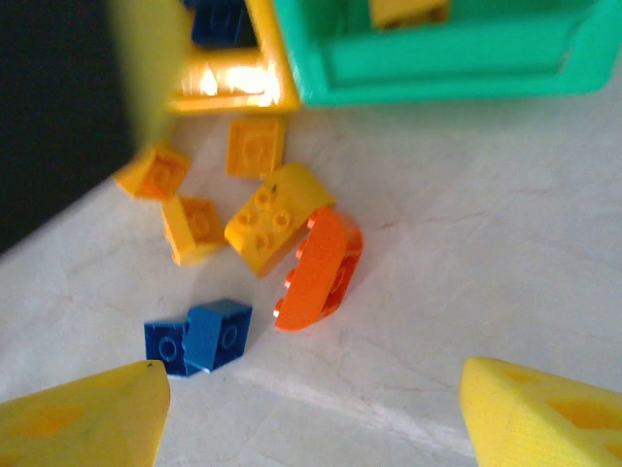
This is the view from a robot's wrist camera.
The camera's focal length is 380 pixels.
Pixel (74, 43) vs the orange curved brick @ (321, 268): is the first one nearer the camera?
yes
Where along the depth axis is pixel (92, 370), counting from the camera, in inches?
In this image, the depth of pixel (92, 370) is roughly 11.0 inches.
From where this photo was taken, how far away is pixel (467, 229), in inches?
The range from the camera to pixel (467, 229) is 7.1 inches.
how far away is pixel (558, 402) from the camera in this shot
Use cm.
Seen from the camera, pixel (558, 402) lies at a depth of 6.9 centimetres.
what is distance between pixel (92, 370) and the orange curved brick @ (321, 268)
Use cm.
Measured in 3D, the distance from pixel (92, 370) to the orange curved brick @ (321, 268) is 21.1 centimetres.
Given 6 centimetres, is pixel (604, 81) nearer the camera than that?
no
